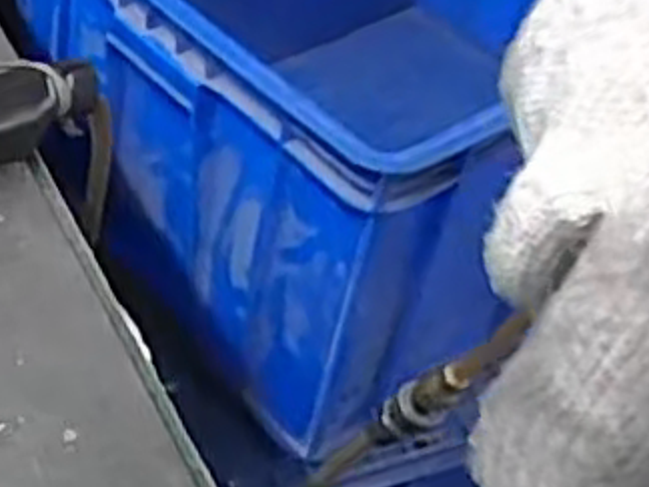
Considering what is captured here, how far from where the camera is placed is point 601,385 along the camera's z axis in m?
0.212

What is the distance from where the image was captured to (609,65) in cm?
25.8

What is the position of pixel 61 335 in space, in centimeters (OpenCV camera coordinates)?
(-7.7, 2.8, 35.1)

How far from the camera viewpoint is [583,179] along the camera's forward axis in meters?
0.258

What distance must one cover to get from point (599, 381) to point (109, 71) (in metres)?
0.719

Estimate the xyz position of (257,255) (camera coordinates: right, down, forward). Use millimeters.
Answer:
(-46, 8, 827)

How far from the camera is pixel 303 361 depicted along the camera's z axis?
2.737ft

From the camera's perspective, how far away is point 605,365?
8.41 inches

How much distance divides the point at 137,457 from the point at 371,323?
0.483m

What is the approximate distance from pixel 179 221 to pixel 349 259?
0.619ft

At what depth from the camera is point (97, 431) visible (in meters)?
0.330

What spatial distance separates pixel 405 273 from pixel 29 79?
1.354 feet

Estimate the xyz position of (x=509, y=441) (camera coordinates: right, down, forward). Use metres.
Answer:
(0.028, 0.031, 0.208)

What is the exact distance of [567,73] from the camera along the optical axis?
0.266 m

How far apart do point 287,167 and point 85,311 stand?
0.409 m

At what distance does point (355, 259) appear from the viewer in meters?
0.754

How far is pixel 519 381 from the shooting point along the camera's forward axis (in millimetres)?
220
